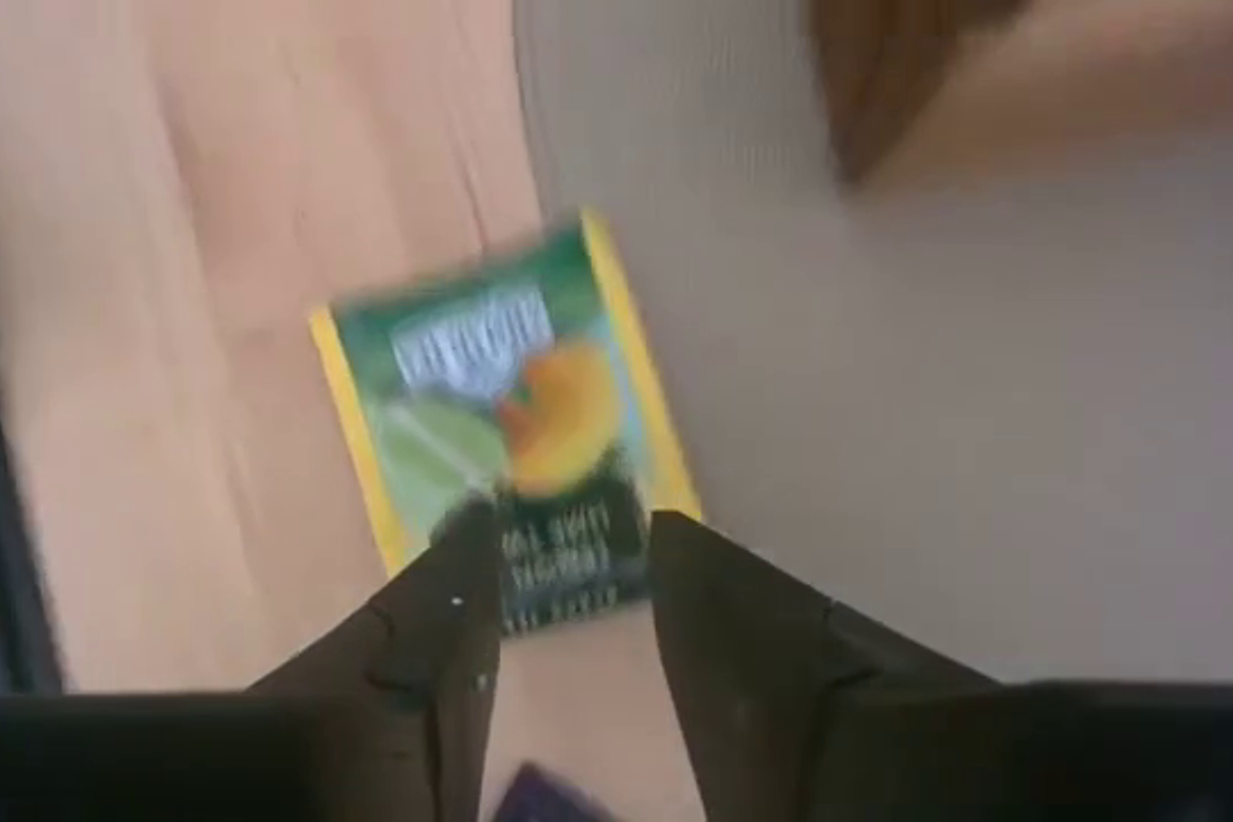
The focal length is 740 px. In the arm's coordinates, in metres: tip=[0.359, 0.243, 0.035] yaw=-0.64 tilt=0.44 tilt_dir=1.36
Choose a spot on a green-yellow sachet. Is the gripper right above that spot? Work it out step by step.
Green-yellow sachet: at (501, 423)
Where the gripper would land: (603, 516)
Error right in the image ≈ -0.020 m
Error up in the image ≈ 0.019 m
Image right, in the arm's axes = (cos(yaw), sin(yaw)) = (cos(-0.64), sin(-0.64)) = (0.802, -0.597)
Image up, in the arm's axes = (-sin(yaw), cos(yaw)) = (0.597, 0.802)
Move = error right × image right + error up × image up = -0.020 × (0.802, -0.597) + 0.019 × (0.597, 0.802) = (-0.005, 0.027) m
Goal = tip + move = (0.359, 0.243) + (-0.005, 0.027) = (0.354, 0.270) m
Distance to move = √((-0.005)² + 0.027²) = 0.027 m
Lined up (within 0.02 m)? 0.027 ≥ 0.02, so no
